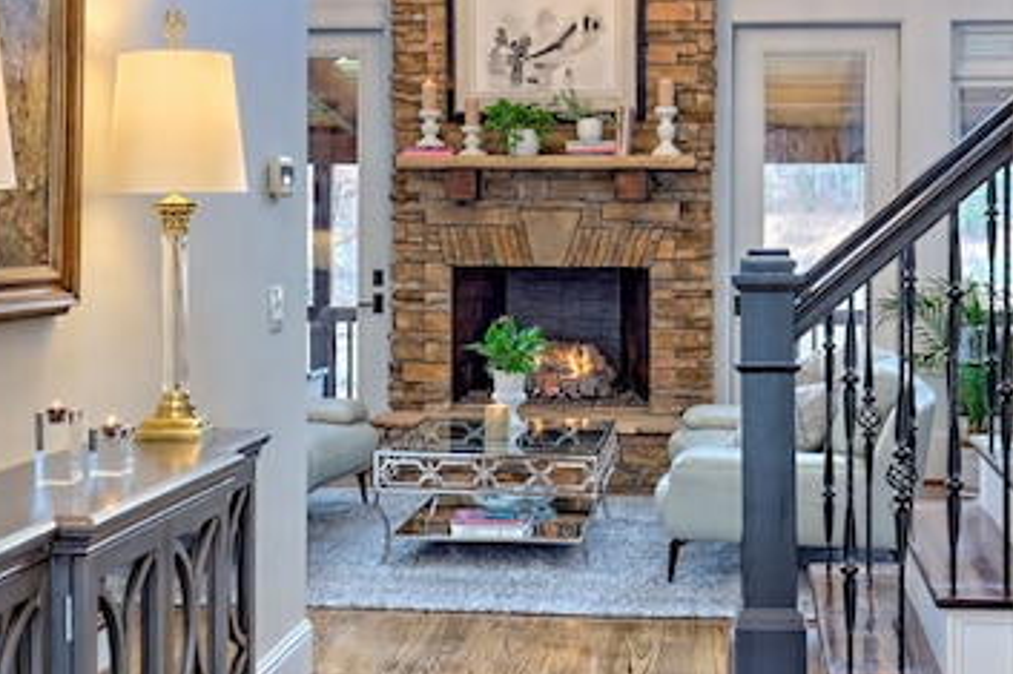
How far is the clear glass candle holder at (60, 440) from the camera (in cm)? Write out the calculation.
Opposite edges: (59, 402), (58, 486)
Physical size ≈ 13.9 cm
Apparent size = √((59 − 58)² + (486 − 402)²) = 84 px
Focal length ≈ 1430 px
Depth = focal length × physical size / apparent size = 1430 × 13.9 / 84 = 236.6 cm
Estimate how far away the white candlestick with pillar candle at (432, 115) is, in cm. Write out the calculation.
Opposite edges: (424, 80), (435, 153)
Physical size ≈ 37.2 cm
Apparent size = √((435 − 424)² + (153 − 80)²) = 74 px
Depth = focal length × physical size / apparent size = 1430 × 37.2 / 74 = 718.9 cm
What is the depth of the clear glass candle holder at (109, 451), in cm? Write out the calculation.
Opposite edges: (111, 415), (111, 478)
Physical size ≈ 10.6 cm
Apparent size = 478 − 415 = 63 px
Depth = focal length × physical size / apparent size = 1430 × 10.6 / 63 = 240.6 cm
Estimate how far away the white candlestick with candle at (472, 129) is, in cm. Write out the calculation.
Opposite edges: (468, 98), (475, 155)
Physical size ≈ 29.4 cm
Apparent size = √((475 − 468)² + (155 − 98)²) = 57 px
Depth = focal length × physical size / apparent size = 1430 × 29.4 / 57 = 737.6 cm
